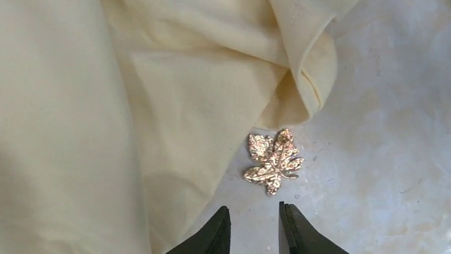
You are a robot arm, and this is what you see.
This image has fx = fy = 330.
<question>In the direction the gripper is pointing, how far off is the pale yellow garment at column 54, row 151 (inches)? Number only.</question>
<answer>0.9</answer>
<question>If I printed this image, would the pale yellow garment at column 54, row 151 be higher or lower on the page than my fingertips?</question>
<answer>higher</answer>
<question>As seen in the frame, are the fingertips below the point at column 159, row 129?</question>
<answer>yes</answer>
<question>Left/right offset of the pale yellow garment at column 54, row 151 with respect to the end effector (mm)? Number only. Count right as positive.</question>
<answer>-94</answer>
